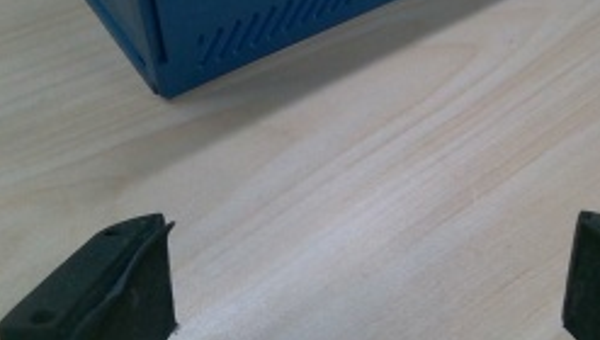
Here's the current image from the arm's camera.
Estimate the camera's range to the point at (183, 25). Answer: About 15 cm.
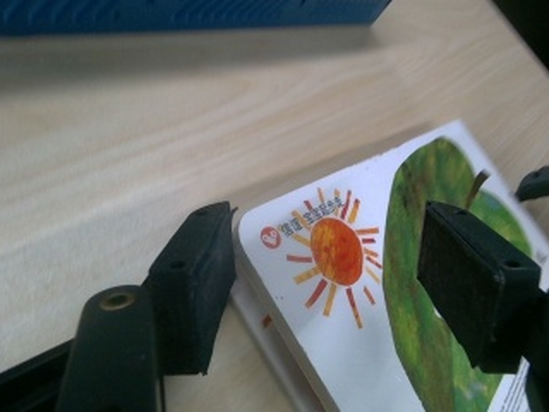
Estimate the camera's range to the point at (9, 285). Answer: About 10 cm.
